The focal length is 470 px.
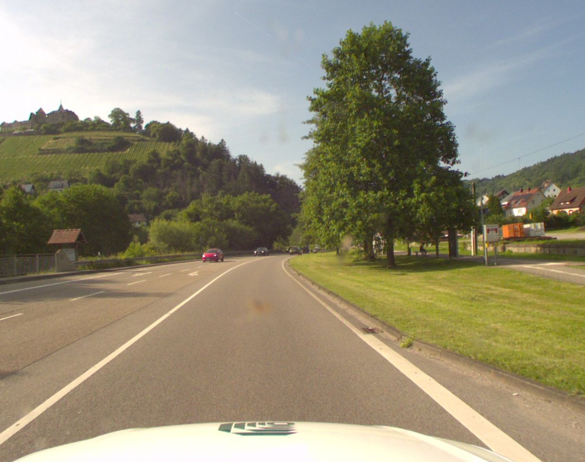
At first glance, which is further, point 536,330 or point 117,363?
point 536,330

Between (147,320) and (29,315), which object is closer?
(147,320)

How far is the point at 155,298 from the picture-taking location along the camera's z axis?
567 inches

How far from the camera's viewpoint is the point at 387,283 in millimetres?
18423

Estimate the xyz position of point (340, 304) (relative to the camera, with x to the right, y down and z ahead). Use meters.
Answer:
(1.21, 1.93, 12.50)

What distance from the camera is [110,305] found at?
40.4ft

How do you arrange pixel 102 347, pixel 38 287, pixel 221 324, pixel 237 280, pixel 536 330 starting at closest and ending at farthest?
pixel 102 347
pixel 536 330
pixel 221 324
pixel 38 287
pixel 237 280

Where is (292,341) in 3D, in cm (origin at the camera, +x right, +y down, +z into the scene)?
(-5, 180, 765)

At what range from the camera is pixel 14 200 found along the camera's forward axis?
5673 centimetres

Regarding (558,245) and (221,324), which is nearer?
(221,324)

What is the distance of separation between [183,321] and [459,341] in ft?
17.9

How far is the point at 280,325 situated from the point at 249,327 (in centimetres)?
61

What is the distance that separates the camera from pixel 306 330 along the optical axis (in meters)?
8.66

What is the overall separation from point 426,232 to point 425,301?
1552 cm

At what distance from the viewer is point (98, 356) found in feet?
21.3

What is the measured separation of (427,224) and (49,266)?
889 inches

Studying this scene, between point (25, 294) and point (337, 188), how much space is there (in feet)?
56.6

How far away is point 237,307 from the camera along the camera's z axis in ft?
38.5

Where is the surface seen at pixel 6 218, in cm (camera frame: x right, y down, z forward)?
(-3581, -160, 5498)

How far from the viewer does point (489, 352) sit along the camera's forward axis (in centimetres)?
625

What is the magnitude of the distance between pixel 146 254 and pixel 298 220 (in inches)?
733

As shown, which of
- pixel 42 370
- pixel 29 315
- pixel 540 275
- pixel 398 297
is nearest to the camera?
pixel 42 370

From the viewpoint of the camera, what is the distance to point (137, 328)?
28.8 ft
